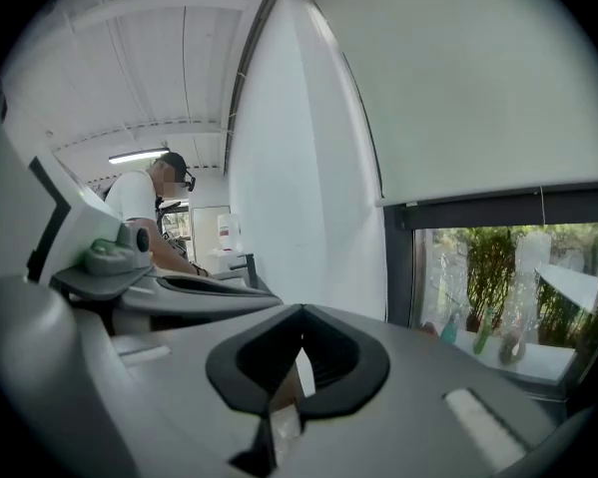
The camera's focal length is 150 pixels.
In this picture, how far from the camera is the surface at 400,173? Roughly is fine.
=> roughly 30 cm
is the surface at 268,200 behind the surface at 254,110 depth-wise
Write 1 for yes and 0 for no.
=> 0
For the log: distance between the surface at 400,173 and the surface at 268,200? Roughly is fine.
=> roughly 49 cm
